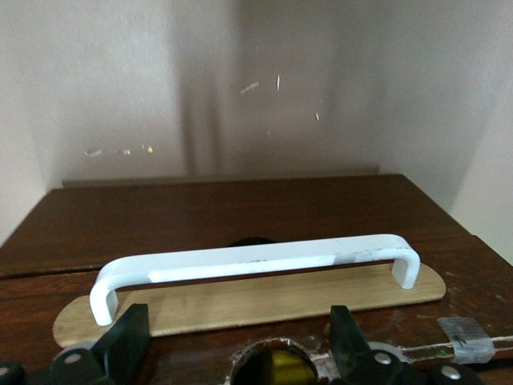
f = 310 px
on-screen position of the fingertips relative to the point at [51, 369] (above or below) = above
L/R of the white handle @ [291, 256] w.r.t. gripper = right
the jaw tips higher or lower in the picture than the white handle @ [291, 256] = lower
